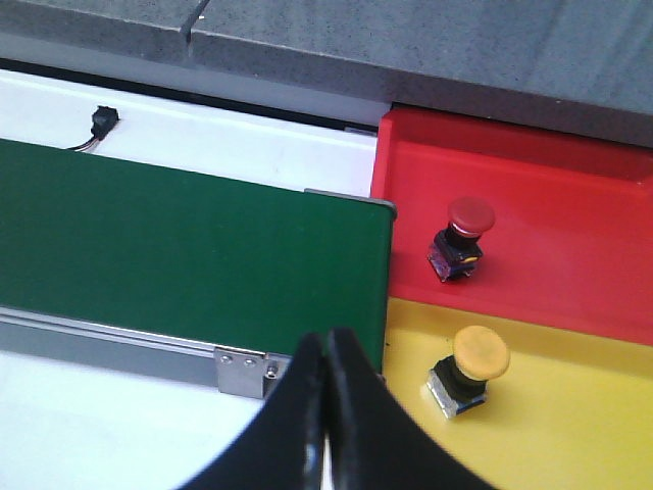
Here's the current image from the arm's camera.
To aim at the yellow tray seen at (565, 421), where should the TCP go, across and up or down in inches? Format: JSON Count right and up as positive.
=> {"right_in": 7.1, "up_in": -7.9}
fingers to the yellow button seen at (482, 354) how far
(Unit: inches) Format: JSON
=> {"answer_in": 9.7}
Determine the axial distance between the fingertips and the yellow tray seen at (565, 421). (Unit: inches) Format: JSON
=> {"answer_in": 8.5}
